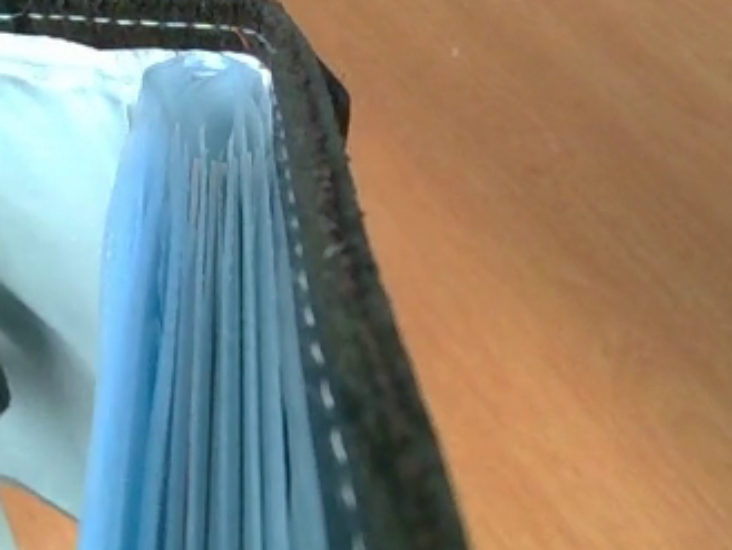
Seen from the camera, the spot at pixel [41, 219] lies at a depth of 113 mm.
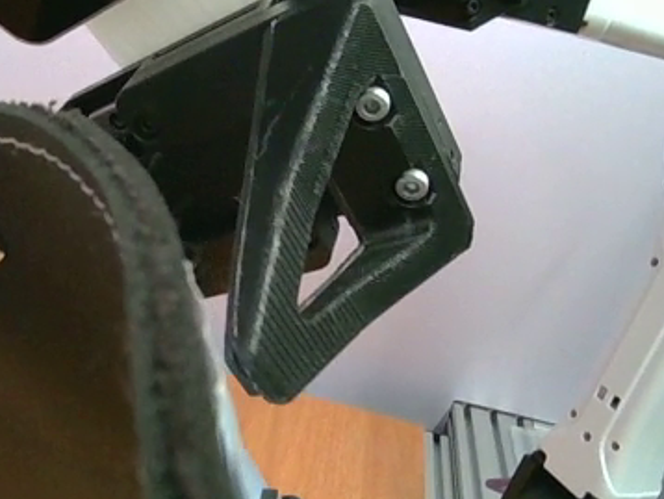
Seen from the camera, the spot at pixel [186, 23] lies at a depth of 182 mm.
